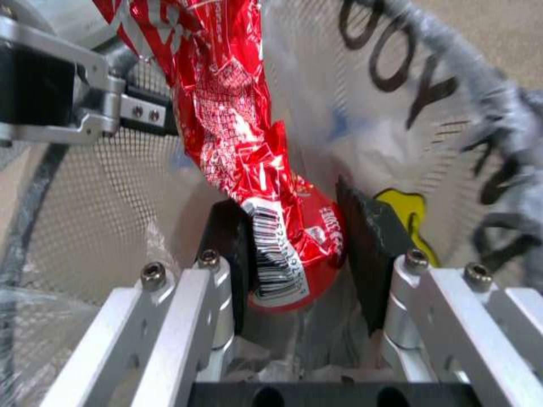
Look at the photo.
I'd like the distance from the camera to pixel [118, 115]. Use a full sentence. Pixel [118, 115] is at a depth of 15.5 cm.
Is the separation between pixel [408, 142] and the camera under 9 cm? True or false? false
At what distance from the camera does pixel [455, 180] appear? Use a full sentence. The estimated depth of pixel [455, 180] from the camera is 14.5 cm.
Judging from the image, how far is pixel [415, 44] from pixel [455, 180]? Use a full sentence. The estimated distance from pixel [455, 180] to pixel [415, 44] is 5.9 cm.
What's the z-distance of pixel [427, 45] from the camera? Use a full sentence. In this image, the depth of pixel [427, 45] is roughly 14.5 cm.
